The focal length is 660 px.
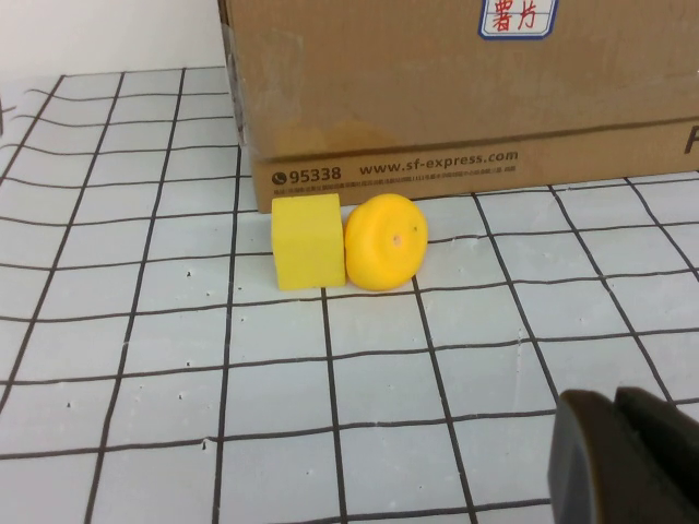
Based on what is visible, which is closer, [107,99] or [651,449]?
[651,449]

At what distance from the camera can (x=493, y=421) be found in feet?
0.947

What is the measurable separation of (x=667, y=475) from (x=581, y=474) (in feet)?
0.038

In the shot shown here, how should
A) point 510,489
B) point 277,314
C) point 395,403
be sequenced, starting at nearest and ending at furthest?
point 510,489
point 395,403
point 277,314

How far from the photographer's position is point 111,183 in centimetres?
43.4

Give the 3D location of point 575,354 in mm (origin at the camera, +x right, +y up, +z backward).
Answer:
(109, -40, -315)

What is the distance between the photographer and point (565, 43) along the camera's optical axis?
34.4cm

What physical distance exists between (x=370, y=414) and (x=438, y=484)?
4.3 cm

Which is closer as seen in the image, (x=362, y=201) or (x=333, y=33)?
(x=333, y=33)

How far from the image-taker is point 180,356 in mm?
323

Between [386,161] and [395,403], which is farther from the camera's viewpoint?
[386,161]

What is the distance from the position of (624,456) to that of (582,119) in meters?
0.328

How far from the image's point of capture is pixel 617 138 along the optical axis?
1.290 feet

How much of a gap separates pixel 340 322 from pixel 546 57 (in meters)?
0.176

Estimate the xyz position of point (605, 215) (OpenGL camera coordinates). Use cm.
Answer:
(15.3, 3.2, -39.2)

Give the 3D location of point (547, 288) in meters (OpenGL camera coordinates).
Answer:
(0.106, -0.010, -0.348)

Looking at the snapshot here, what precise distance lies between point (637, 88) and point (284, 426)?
0.266 meters

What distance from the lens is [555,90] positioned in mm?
362

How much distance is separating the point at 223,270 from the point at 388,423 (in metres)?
0.135

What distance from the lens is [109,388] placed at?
0.310 meters

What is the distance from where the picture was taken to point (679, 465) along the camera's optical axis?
0.089 meters

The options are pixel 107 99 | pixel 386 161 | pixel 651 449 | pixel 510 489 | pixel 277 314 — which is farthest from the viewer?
pixel 107 99

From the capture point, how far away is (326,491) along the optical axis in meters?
0.268
